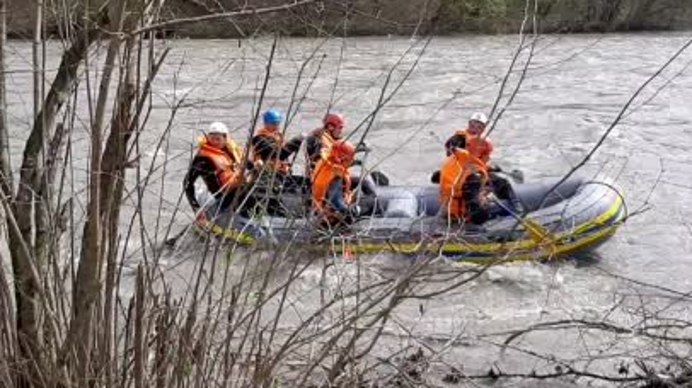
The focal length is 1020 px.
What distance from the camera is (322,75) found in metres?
16.6

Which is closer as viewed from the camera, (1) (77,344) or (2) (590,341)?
(1) (77,344)

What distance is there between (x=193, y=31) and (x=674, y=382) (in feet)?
11.1

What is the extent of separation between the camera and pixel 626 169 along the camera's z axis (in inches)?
529

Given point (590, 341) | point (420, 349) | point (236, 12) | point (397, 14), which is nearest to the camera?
point (236, 12)

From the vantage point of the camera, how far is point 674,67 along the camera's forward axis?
2267 cm

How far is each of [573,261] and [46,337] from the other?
24.3 ft

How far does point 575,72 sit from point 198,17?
63.6ft

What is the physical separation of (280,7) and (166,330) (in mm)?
1270

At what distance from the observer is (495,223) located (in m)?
9.34

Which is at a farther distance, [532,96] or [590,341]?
[532,96]

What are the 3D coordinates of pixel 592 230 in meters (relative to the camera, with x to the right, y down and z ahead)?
(2.28, 0.34, 9.72)

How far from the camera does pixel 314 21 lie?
12.2 feet

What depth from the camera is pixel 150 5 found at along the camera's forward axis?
3.16 m

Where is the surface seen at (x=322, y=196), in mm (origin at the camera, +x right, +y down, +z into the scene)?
(-190, 20, 8296)

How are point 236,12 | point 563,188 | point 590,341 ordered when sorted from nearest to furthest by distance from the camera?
point 236,12 → point 590,341 → point 563,188

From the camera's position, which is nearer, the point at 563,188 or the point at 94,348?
the point at 94,348

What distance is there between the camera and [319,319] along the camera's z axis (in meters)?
3.98

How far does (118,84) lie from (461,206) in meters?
6.21

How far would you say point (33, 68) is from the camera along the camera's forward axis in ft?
10.2

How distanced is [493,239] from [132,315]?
583 cm

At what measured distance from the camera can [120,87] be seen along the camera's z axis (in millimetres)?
3132

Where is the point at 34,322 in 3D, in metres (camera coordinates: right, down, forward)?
(-1.02, 0.42, 3.27)
